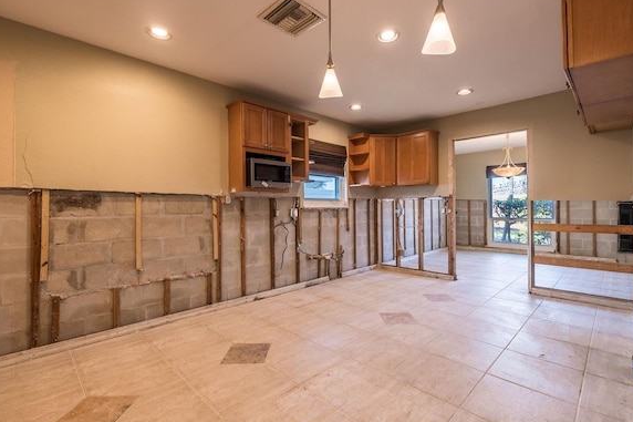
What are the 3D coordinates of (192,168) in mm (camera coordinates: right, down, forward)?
(-1390, -474, 3314)

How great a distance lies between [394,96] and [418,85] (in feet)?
1.45

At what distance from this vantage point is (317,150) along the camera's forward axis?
183 inches

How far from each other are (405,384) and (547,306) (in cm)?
254

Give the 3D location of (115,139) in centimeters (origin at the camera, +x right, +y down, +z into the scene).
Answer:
(-190, -68, 282)

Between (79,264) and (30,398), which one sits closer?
(30,398)

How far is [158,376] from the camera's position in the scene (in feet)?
6.93

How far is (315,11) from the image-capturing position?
216 cm

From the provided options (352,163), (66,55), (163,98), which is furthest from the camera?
(352,163)

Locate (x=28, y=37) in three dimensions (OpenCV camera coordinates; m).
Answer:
(-2.31, -1.40, 2.40)

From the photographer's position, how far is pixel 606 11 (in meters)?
1.67

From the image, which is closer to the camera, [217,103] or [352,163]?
[217,103]

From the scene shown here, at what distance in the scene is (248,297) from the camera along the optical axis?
3.74 m

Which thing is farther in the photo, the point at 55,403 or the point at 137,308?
the point at 137,308

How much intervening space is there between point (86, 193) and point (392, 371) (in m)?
2.98

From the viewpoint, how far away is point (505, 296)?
3.76 m

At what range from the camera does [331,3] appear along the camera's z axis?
2090 millimetres

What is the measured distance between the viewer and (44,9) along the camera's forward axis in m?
2.20

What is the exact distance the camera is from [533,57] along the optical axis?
2.76 meters

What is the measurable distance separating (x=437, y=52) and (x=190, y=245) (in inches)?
118

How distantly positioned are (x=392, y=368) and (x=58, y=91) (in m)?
3.52

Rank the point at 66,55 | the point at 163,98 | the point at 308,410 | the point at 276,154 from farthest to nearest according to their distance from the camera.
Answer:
the point at 276,154 → the point at 163,98 → the point at 66,55 → the point at 308,410

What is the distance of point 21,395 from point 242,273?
2.08 metres
